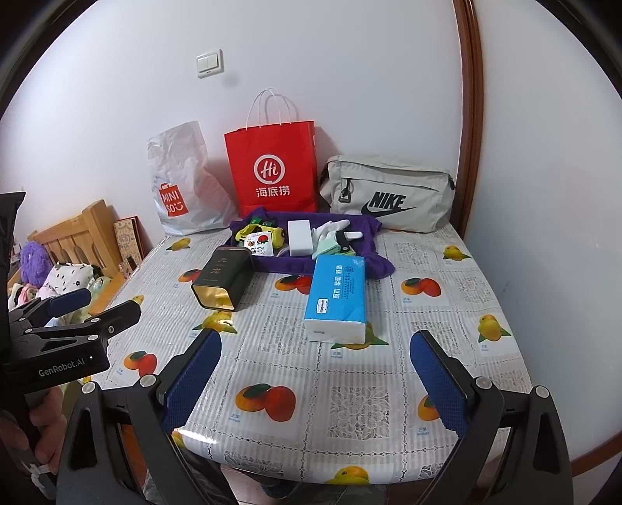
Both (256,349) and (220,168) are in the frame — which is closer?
(256,349)

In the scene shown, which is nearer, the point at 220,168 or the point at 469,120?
the point at 469,120

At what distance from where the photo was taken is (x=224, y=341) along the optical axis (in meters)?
0.364

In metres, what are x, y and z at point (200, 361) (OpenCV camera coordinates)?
(-0.050, 0.042, 0.088)

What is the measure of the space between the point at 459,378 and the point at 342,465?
238mm

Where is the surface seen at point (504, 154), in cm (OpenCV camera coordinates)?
(51.8, -30.3, 45.6)

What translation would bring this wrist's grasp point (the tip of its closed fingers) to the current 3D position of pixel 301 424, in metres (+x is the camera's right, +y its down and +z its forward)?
(-0.020, 0.167, 0.125)

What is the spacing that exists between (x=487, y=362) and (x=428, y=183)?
0.460 m

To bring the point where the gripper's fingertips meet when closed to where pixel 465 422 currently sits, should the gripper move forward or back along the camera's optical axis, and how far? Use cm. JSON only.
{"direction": "back", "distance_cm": 7.4}

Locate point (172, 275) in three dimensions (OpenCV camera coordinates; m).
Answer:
(-0.352, 0.027, 0.513)

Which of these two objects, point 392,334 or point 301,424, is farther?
point 392,334

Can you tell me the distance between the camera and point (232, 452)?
219mm

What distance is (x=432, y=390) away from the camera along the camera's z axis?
0.274ft

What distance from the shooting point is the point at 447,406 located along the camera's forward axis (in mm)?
68

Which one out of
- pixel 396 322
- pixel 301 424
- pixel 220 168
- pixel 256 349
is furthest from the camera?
pixel 220 168

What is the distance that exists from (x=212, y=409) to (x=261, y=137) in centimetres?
60.0

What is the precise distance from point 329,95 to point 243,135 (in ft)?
0.914

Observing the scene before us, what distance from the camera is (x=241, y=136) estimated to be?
1.785ft

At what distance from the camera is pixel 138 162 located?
678 mm

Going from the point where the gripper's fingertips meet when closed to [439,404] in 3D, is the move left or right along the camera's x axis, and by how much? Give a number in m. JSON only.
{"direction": "right", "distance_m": 0.048}

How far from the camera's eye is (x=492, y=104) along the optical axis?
43.3 cm

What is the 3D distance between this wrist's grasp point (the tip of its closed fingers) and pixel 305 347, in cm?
24.1

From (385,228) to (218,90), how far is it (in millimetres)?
663

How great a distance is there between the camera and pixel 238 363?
0.329m

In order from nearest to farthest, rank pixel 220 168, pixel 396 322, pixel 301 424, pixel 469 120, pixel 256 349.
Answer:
1. pixel 301 424
2. pixel 256 349
3. pixel 396 322
4. pixel 469 120
5. pixel 220 168

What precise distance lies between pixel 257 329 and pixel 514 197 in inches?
26.96

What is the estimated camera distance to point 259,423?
0.254 meters
